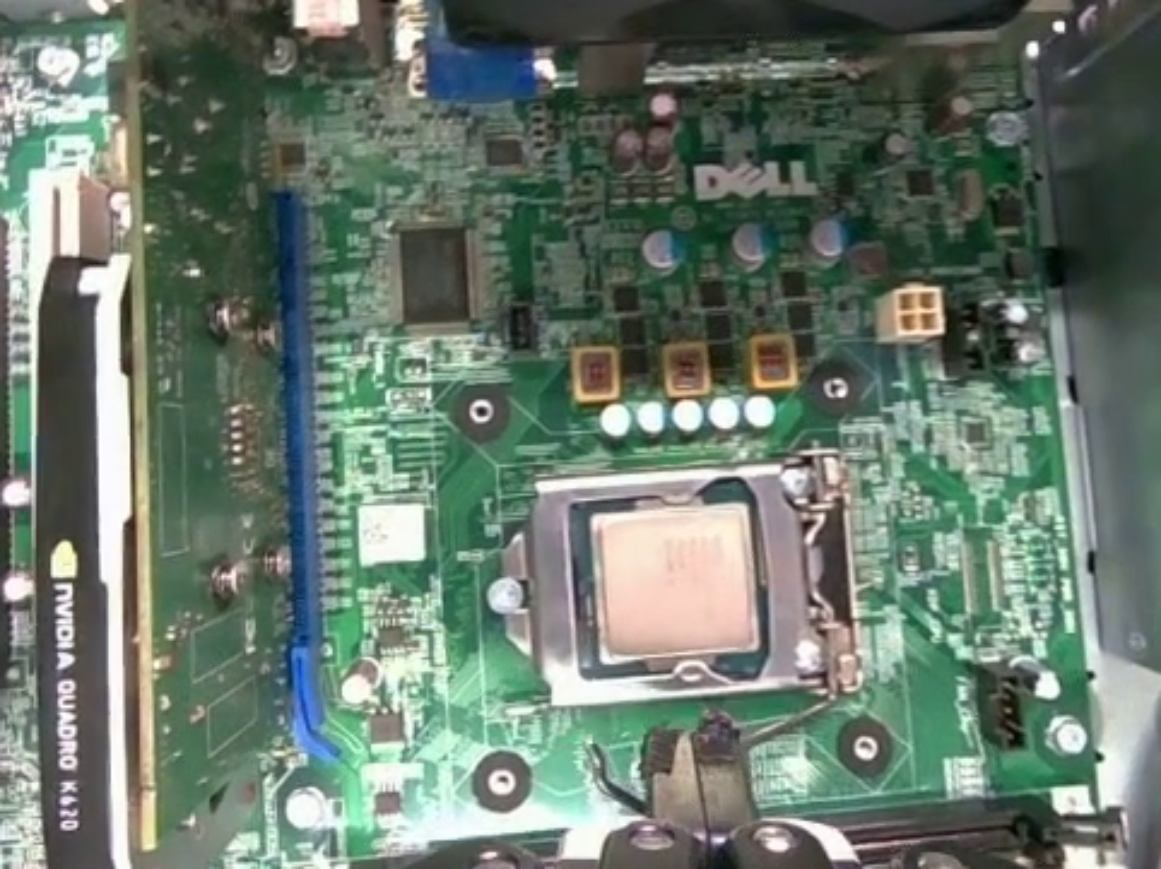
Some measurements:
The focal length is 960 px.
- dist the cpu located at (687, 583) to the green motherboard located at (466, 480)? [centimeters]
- approximately 4.9 cm
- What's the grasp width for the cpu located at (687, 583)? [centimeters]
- approximately 3.1 cm
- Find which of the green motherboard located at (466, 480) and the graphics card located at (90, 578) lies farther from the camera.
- the green motherboard
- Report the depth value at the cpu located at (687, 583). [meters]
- approximately 0.187 m
